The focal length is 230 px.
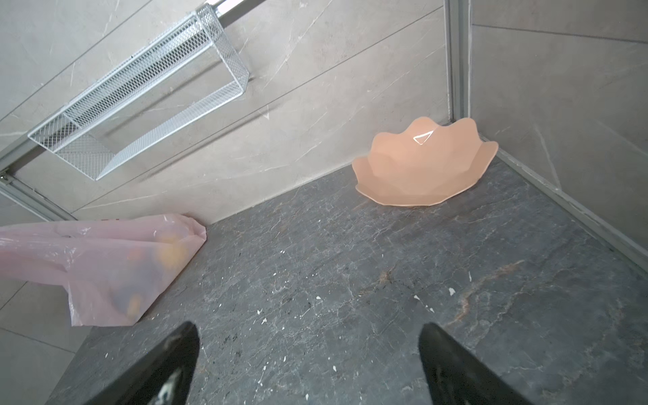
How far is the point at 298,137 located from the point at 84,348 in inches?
30.68

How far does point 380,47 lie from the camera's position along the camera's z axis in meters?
0.504

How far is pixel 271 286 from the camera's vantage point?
1.549 feet

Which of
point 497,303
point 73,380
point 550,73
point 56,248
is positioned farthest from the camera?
point 73,380

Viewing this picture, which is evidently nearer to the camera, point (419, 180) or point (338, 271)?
point (338, 271)

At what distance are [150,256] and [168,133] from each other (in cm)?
30.7

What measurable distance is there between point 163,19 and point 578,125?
73.1 centimetres

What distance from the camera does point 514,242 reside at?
33.0 cm

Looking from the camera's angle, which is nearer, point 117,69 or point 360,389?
point 360,389

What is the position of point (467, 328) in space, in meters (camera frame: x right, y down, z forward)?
(0.201, 0.150, 0.289)

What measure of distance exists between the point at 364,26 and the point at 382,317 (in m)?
0.531

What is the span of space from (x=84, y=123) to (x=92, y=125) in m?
0.058

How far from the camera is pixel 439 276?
344mm

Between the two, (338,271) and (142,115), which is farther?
(142,115)

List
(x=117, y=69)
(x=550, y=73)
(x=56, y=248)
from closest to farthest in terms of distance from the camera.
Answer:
(x=550, y=73), (x=117, y=69), (x=56, y=248)

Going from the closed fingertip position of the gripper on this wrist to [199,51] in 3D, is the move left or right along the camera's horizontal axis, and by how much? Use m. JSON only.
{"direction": "left", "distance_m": 0.183}

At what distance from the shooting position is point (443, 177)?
460mm

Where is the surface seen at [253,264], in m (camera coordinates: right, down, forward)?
(-0.133, 0.136, 0.538)

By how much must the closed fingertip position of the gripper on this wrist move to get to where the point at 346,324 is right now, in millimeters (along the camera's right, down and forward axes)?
(57, 128, 261)

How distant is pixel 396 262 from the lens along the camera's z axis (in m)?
0.390

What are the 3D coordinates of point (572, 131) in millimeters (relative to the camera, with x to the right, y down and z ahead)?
(398, -103, 344)

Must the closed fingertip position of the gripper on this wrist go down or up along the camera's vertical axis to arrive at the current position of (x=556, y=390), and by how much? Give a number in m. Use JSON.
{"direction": "down", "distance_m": 0.125}

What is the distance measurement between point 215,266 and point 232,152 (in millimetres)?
292

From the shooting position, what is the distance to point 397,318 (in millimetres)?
331

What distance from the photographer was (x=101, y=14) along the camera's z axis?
0.439 metres

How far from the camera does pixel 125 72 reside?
1.446ft

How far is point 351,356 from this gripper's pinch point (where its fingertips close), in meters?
0.283
